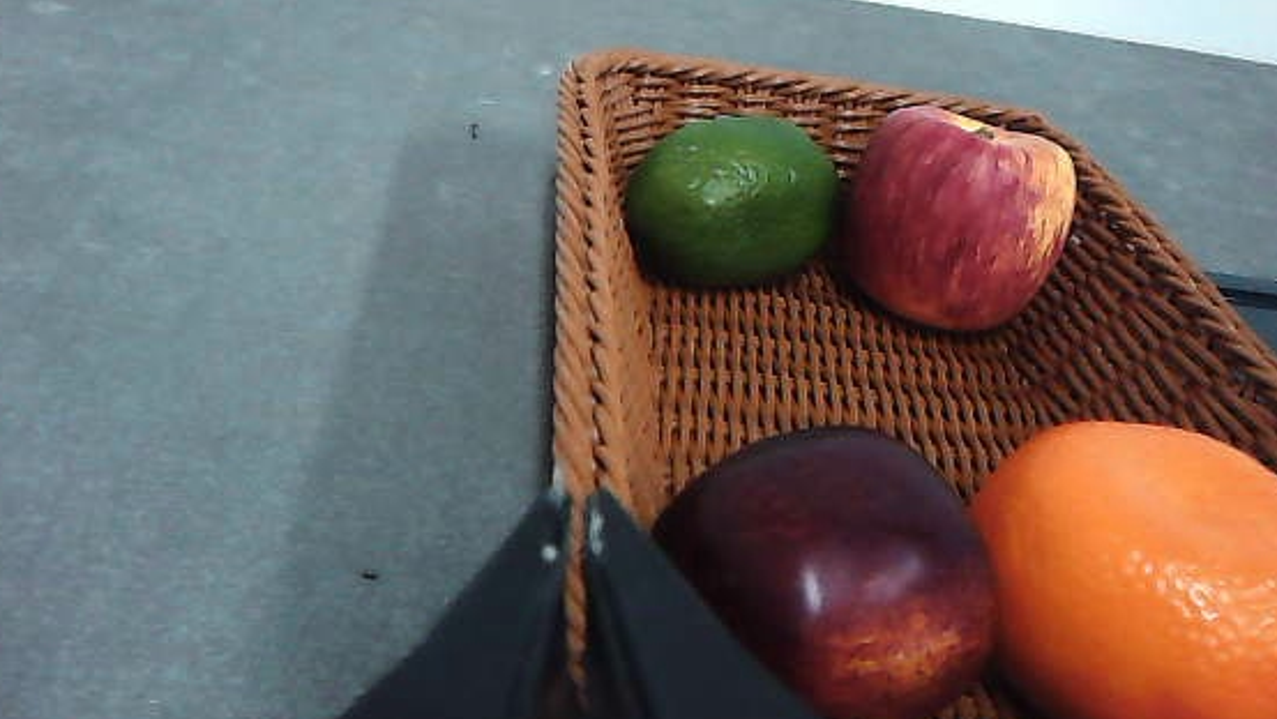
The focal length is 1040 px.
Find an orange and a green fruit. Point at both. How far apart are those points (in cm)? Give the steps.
Orange: at (1144, 577), depth ≈ 20.6 cm
Green fruit: at (734, 197), depth ≈ 33.3 cm
Offset in the image plane ≈ 10.4 cm
Depth offset = 33.3 - 20.6 = 12.7 cm
Total distance = sqrt(offset in the image plane^2 + depth offset^2) = sqrt(10.4^2 + 12.7^2) = 16.4 cm
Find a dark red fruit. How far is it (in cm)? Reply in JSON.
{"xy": [833, 568], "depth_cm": 19.1}
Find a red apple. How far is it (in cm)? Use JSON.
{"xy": [960, 217], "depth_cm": 32.7}
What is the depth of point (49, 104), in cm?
42.4
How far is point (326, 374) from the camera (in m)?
0.314
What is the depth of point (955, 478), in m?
0.303
